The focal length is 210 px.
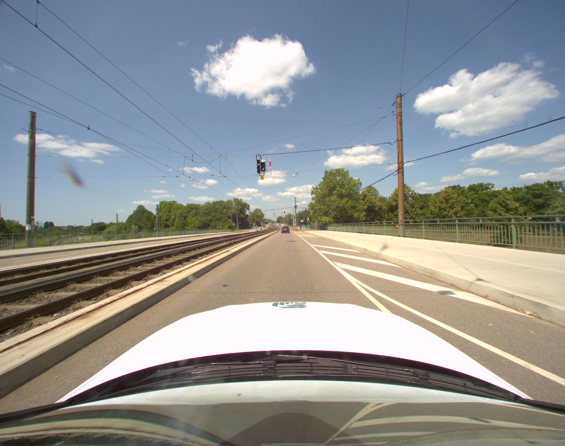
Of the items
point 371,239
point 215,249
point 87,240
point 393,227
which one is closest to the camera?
point 215,249

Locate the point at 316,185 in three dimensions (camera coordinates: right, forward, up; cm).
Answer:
(746, 5275, 903)

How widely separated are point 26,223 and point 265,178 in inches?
791

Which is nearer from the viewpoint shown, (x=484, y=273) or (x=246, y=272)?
(x=484, y=273)

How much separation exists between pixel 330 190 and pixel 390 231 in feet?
119

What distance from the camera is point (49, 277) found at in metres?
6.21

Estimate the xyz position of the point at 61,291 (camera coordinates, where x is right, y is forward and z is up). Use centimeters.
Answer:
(-522, 491, -160)

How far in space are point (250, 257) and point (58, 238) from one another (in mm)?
21772

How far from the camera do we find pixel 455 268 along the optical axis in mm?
5648

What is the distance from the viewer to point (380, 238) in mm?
15018

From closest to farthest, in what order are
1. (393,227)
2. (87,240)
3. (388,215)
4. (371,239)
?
(371,239), (393,227), (87,240), (388,215)

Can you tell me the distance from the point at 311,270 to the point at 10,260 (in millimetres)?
16442

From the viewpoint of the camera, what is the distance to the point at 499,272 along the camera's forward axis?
4987 mm

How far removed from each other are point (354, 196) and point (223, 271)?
142 ft

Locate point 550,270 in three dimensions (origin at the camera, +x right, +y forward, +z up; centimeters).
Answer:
(603, 483, -110)

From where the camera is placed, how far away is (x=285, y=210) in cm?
6595

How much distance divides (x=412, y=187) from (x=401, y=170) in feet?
143

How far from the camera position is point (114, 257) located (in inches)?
410

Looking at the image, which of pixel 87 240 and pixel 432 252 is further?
pixel 87 240

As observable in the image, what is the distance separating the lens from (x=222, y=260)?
8.55 m

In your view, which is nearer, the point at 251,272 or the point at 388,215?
the point at 251,272

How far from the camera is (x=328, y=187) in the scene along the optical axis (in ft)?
154

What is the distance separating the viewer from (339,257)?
9.36 metres
